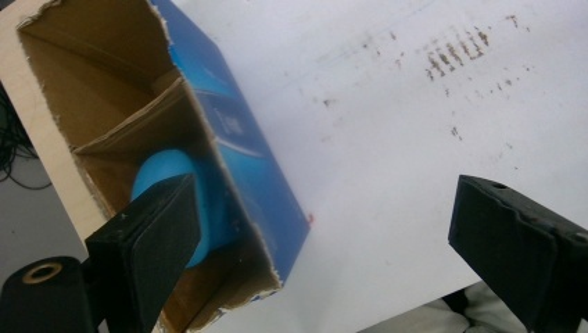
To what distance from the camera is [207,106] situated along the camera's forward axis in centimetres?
21.1

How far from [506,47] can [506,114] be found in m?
0.071

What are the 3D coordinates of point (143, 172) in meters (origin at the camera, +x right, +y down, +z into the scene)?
(-0.105, 0.004, 0.209)

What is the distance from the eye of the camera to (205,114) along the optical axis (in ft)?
0.658

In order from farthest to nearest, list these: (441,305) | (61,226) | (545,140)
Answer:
(61,226), (441,305), (545,140)

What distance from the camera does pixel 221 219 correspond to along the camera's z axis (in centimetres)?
22.7

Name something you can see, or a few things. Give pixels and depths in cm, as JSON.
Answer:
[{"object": "blue ball", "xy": [167, 164], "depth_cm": 20.7}]

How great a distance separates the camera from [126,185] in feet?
0.791

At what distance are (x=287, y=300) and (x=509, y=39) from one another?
0.384 meters

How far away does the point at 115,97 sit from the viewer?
0.940 ft

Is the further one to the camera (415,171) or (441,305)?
(441,305)

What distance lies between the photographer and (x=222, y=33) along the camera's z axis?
1.179 ft

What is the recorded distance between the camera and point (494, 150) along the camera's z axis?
0.325 m

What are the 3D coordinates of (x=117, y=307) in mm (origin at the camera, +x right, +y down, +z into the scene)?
(-37, 30, 63)

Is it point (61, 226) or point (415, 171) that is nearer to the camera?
point (415, 171)

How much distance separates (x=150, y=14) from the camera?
265 millimetres

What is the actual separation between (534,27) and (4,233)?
1.721 m

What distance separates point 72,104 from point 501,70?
407 millimetres
